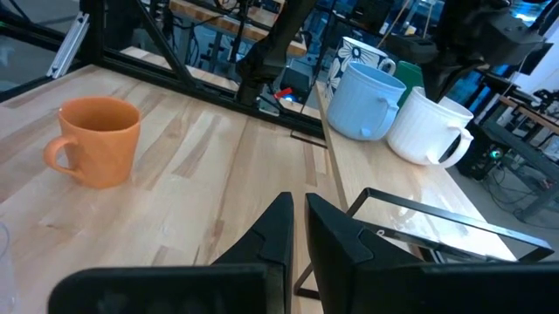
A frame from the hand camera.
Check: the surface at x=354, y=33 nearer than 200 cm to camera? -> No
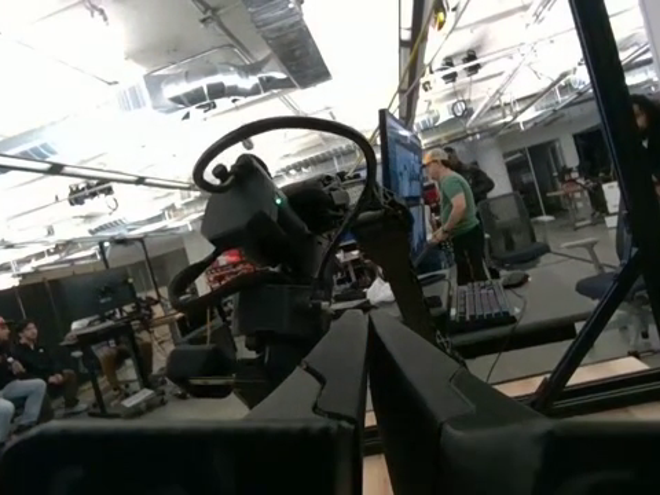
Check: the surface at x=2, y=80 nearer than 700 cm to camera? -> Yes
